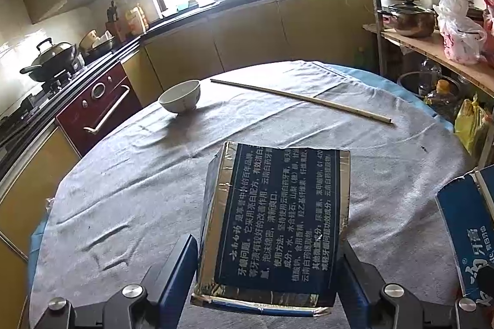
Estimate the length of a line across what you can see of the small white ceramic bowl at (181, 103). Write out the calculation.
Actual size: about 10.1 cm
Opposite edges: (161, 105), (200, 90)
Size in the image = sqrt((200 - 161)^2 + (105 - 90)^2) = 42 px
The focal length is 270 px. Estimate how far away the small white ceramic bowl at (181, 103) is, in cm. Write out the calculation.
Distance from the camera = focal length * actual size / size in the image = 270 * 10.1 / 42 = 64.9 cm
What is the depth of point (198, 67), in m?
1.55
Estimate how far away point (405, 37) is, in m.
0.80
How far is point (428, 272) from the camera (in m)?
0.22
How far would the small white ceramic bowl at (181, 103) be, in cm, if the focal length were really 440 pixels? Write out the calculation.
Distance from the camera = focal length * actual size / size in the image = 440 * 10.1 / 42 = 105.8 cm
